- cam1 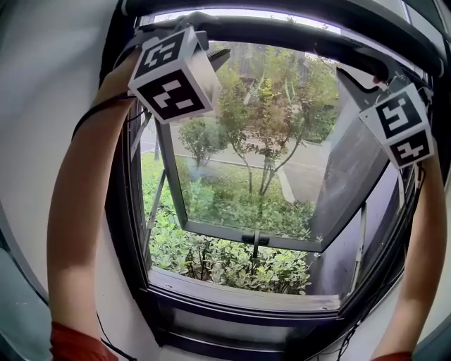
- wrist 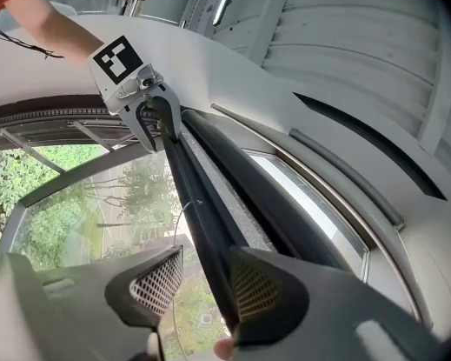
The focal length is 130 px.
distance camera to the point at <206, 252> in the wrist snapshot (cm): 10
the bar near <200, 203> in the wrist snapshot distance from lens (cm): 13
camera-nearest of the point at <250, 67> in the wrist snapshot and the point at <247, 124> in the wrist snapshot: point at <247, 124> in the wrist snapshot
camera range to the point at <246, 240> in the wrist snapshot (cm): 11
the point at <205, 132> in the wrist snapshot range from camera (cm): 24
